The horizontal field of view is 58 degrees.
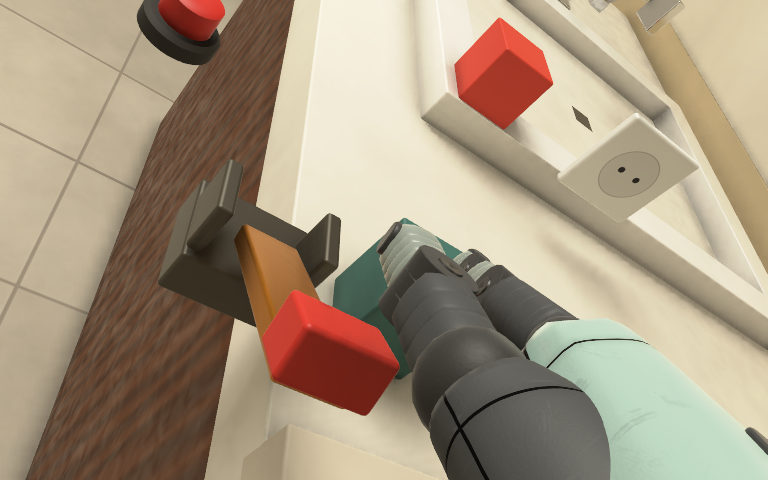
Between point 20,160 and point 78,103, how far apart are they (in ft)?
0.796

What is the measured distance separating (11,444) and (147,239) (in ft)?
1.240

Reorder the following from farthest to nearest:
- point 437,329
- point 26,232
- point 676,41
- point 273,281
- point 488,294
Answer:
1. point 676,41
2. point 26,232
3. point 273,281
4. point 488,294
5. point 437,329

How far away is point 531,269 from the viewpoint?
56.9 cm

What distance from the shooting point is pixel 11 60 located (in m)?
1.515

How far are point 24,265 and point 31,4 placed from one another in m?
0.752

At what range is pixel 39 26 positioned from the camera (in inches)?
64.12

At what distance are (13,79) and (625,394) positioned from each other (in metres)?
1.658

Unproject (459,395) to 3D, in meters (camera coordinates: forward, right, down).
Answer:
(0.115, 0.013, 0.026)

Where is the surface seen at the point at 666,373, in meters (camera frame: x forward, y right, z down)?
(0.114, 0.047, 0.022)

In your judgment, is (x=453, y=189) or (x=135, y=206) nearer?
(x=453, y=189)

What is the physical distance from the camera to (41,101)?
150.3 centimetres

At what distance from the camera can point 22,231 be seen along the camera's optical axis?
1295 mm

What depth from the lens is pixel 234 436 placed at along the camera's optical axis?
339mm

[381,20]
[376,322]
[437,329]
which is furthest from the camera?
[381,20]

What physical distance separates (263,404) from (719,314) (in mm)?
643

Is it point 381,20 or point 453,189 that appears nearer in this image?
point 453,189

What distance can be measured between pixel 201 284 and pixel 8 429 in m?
0.974

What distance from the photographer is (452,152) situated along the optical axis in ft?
1.966

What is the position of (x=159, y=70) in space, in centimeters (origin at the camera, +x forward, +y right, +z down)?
(181.7, -59.2, -44.7)

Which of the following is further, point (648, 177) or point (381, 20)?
point (381, 20)

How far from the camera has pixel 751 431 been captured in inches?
4.00

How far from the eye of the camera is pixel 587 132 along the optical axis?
88.2cm
